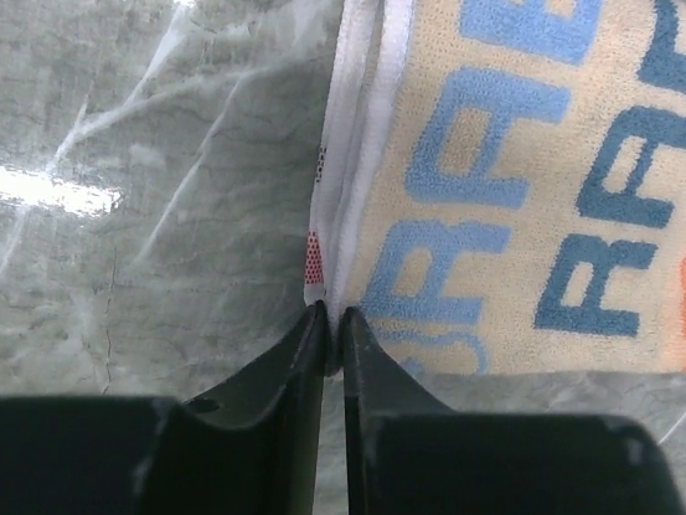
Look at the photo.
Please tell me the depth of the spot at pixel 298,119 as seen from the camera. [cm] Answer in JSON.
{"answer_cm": 13.7}
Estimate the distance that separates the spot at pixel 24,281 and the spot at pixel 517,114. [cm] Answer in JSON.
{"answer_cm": 14.1}
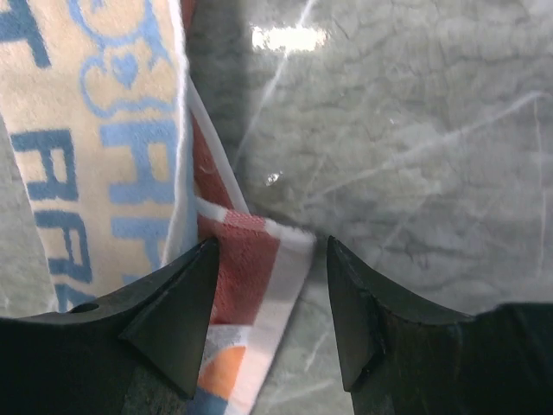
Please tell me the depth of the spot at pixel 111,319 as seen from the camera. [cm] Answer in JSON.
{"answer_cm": 6.3}
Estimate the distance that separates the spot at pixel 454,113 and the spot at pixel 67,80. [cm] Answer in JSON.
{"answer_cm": 15.6}
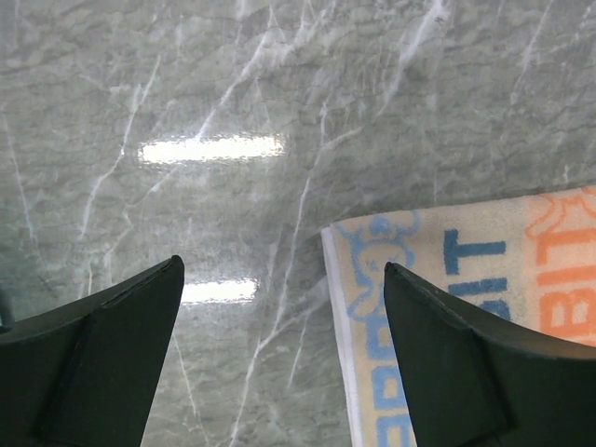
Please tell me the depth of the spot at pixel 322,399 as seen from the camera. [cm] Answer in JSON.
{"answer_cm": 26.7}
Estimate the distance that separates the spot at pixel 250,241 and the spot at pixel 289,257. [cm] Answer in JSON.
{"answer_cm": 2.9}
